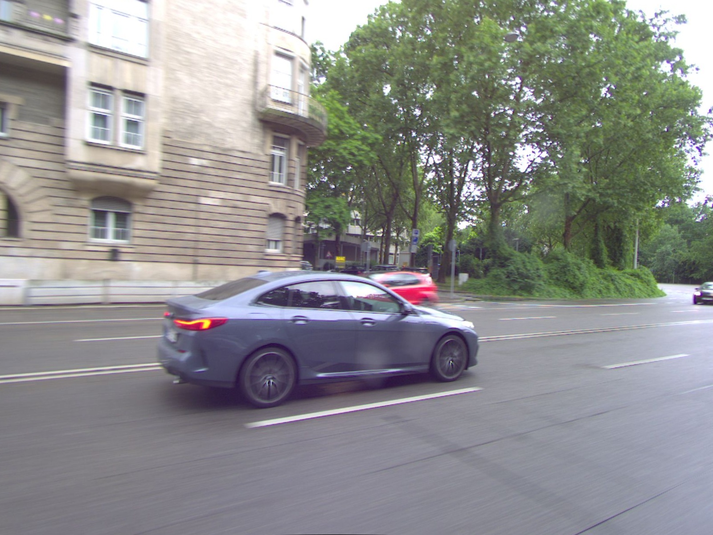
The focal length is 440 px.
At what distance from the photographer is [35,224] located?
49.2 ft

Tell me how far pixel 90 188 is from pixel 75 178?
29.4 inches

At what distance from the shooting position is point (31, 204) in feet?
49.0

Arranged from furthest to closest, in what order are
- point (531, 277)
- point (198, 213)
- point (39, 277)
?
point (531, 277) → point (198, 213) → point (39, 277)

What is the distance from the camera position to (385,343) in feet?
17.9

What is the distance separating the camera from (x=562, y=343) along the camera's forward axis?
369 inches

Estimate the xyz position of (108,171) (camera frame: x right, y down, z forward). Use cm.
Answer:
(-896, -333, 1547)

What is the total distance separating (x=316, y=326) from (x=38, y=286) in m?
12.3

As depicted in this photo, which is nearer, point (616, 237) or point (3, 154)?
point (3, 154)

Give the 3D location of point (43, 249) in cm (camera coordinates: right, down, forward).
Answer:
(-1119, -60, 1517)

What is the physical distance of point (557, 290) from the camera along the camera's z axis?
31390 millimetres

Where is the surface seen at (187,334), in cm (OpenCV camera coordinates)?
(-164, 62, 417)

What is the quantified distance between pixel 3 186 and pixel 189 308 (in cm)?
1495

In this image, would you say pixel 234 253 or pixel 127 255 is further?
pixel 234 253

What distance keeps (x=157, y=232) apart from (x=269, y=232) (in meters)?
4.90

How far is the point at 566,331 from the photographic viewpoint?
36.0ft

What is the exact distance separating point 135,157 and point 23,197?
3912 mm

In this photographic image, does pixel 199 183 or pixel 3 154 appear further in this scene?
pixel 199 183

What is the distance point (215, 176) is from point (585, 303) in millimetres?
18111

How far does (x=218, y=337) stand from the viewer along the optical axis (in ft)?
14.2

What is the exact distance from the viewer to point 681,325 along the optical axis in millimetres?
13335

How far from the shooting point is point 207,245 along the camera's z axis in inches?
722

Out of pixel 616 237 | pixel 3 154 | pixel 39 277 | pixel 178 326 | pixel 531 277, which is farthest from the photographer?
pixel 616 237
